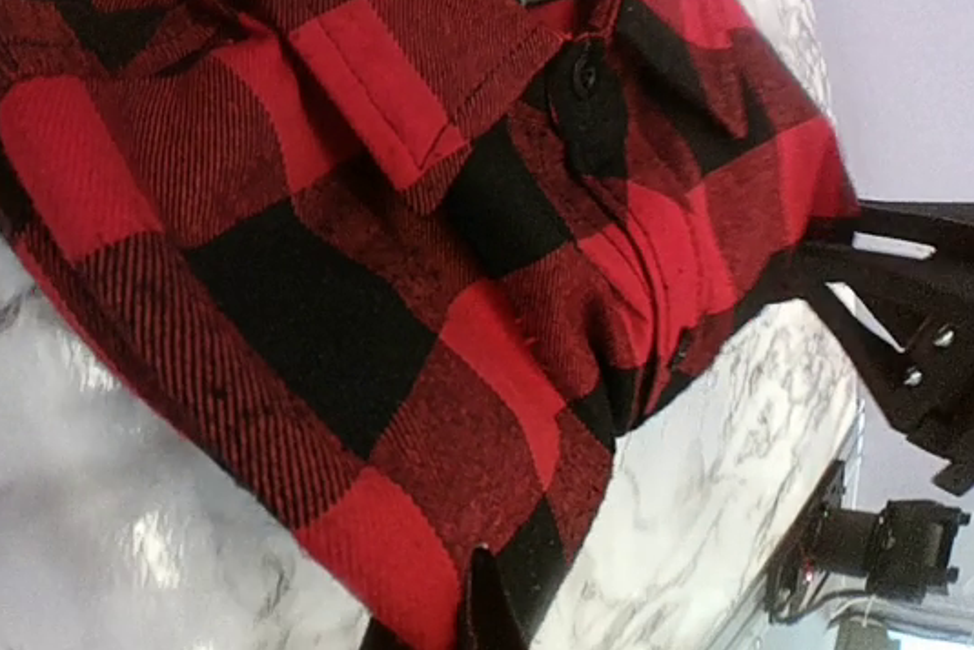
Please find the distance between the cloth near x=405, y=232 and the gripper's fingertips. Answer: 6.8 cm
